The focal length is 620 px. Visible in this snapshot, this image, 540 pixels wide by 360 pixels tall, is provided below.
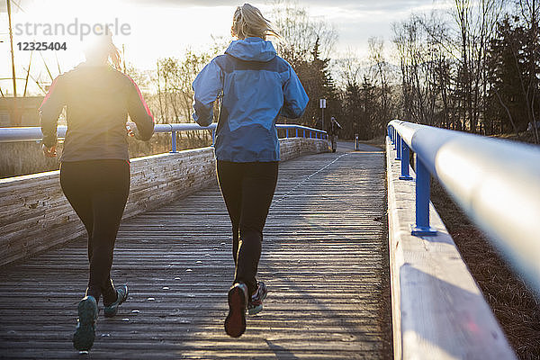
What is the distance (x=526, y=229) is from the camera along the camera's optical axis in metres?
0.60

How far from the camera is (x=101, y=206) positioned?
3.49 m

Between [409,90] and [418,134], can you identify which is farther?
[409,90]

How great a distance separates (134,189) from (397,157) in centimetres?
331

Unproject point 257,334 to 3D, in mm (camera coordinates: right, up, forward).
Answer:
(-69, -880, 3545)

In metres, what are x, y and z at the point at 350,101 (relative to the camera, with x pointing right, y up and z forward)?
(9.45, 9.23, 72.94)

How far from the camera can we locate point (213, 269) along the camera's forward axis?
5.10m

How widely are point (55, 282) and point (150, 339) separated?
155 centimetres

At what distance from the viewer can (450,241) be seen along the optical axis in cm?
250

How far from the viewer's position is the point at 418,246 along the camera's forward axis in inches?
98.4

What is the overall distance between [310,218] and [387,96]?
7231cm

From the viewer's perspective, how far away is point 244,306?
10.2ft

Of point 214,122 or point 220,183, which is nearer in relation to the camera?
point 220,183

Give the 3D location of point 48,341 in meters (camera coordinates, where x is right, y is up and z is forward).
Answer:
(-1.24, -0.90, 3.48)

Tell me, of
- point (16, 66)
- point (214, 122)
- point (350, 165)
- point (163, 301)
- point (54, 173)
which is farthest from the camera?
point (16, 66)

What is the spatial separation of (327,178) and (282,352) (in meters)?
9.56

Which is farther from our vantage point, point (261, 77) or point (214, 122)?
point (214, 122)

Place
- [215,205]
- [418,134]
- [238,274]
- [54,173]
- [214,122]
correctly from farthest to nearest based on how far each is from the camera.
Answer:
[214,122] → [215,205] → [54,173] → [238,274] → [418,134]

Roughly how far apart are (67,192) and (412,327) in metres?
2.39

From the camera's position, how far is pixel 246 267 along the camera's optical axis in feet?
11.1

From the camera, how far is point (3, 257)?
510cm

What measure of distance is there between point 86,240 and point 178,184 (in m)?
3.35

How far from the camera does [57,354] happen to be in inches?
130
